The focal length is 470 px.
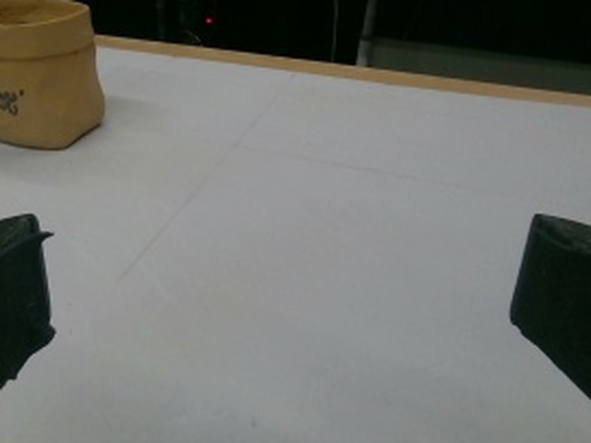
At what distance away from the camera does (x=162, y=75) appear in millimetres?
395

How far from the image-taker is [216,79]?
0.392 meters

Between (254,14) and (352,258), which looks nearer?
(352,258)

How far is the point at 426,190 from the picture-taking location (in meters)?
0.277

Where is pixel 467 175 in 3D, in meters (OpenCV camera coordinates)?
(0.101, -0.027, 0.294)

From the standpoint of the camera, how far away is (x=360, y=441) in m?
0.152

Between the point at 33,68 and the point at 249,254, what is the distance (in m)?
0.168

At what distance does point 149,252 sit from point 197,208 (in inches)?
1.59

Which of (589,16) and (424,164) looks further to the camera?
(589,16)

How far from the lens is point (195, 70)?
1.340ft

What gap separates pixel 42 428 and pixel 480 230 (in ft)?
0.699

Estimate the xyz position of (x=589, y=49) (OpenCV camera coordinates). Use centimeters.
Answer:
(82.6, -48.9, 144.1)

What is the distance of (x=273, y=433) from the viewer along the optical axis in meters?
0.151

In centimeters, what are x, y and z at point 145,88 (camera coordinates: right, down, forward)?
(-12.1, -10.7, 36.9)

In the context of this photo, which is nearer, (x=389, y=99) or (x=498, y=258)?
(x=498, y=258)

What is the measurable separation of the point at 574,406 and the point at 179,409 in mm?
133

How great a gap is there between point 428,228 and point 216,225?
4.19 inches

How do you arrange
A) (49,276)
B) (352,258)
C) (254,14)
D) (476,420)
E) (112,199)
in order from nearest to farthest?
(476,420) → (49,276) → (352,258) → (112,199) → (254,14)

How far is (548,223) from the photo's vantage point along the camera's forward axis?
3.56 inches

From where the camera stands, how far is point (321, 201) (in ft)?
0.848

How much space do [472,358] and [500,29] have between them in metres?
1.562

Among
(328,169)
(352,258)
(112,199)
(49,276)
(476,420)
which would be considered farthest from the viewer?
(328,169)

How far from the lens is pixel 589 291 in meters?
0.083
